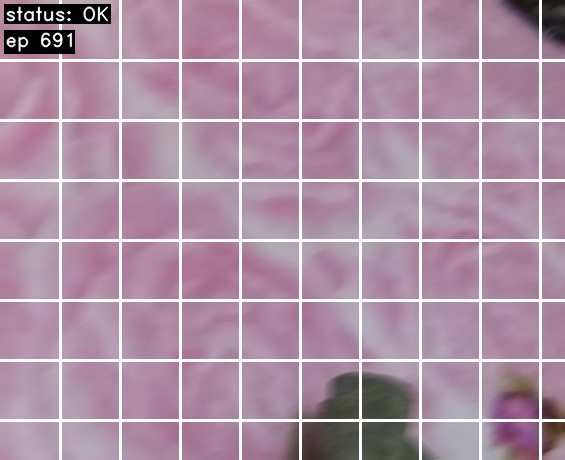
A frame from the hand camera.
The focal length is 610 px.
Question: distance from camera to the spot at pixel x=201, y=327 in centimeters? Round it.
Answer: The distance between the camera and the spot at pixel x=201, y=327 comes out to 17 cm.

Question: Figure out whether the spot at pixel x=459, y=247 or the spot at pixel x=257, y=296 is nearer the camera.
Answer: Of the spot at pixel x=459, y=247 and the spot at pixel x=257, y=296, the one nearer the lens is the spot at pixel x=257, y=296.

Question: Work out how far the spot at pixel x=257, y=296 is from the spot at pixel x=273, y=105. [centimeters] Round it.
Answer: The vector from the spot at pixel x=257, y=296 to the spot at pixel x=273, y=105 has a length of 9 cm.

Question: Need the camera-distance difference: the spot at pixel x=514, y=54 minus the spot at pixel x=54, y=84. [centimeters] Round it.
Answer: Taking the spot at pixel x=54, y=84 as the reference, the spot at pixel x=514, y=54 is farther away by 29 cm.

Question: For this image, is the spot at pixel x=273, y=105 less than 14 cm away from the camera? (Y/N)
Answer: N

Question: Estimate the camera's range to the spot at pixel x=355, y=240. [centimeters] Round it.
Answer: The depth of the spot at pixel x=355, y=240 is 23 cm.

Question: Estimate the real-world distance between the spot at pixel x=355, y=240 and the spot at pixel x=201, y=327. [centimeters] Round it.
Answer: The Euclidean distance from the spot at pixel x=355, y=240 to the spot at pixel x=201, y=327 measures 8 cm.

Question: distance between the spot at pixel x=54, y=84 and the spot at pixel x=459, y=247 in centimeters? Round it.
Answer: The spot at pixel x=459, y=247 lies at a distance from the spot at pixel x=54, y=84 of about 18 cm.

